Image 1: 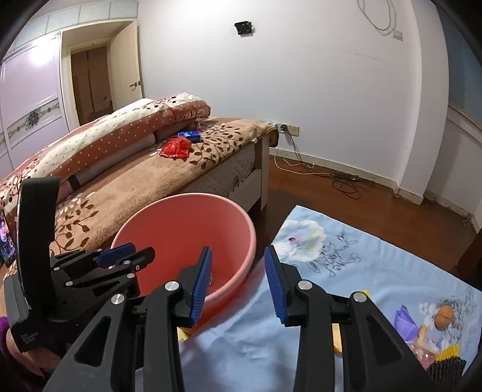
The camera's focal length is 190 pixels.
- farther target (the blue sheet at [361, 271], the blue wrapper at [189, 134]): blue wrapper
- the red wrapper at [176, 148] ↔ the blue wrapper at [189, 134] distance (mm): 104
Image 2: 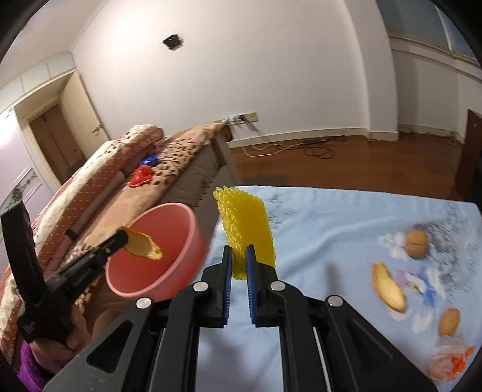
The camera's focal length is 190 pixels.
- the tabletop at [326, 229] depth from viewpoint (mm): 253
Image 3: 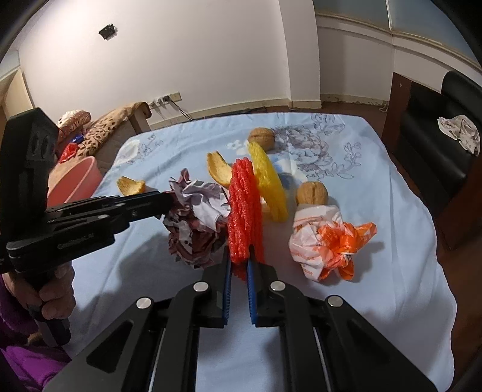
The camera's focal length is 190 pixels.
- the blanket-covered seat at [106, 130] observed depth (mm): 613
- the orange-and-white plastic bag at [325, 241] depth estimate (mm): 119
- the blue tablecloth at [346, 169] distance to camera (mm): 212
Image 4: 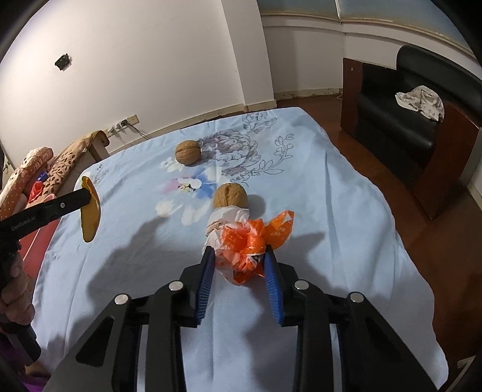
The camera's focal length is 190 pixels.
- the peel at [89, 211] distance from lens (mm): 151
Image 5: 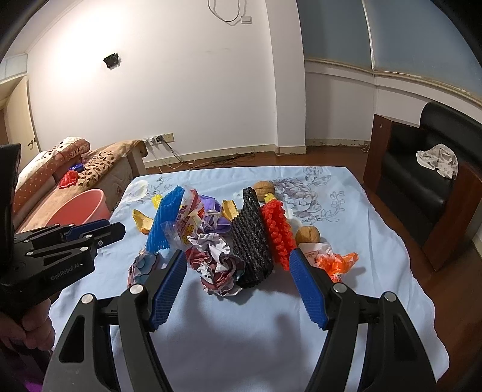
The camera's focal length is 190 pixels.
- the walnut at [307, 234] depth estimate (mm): 218
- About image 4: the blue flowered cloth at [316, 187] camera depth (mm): 182
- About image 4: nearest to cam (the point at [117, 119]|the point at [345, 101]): point at [345, 101]
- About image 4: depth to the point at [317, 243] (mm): 145
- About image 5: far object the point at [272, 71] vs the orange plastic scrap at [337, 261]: point at [272, 71]
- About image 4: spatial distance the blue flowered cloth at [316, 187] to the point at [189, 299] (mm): 162
